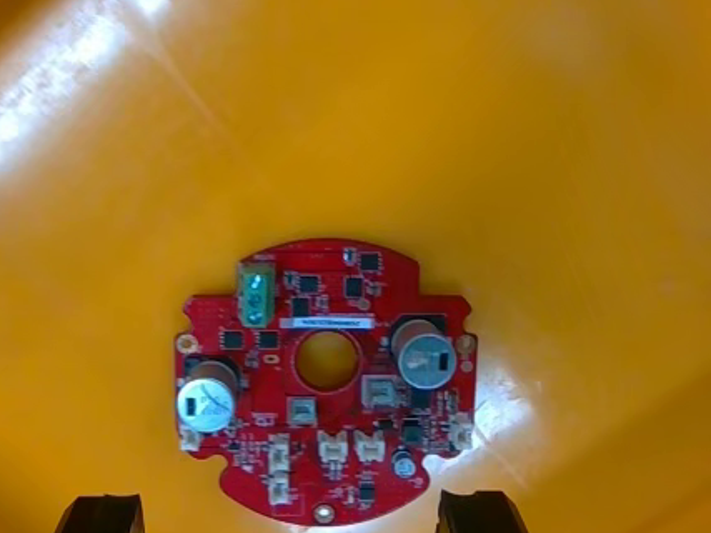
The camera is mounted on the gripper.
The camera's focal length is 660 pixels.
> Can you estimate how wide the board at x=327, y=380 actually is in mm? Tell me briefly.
I'd estimate 91 millimeters.
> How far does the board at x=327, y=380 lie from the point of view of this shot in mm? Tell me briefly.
About 201 millimeters from the camera.
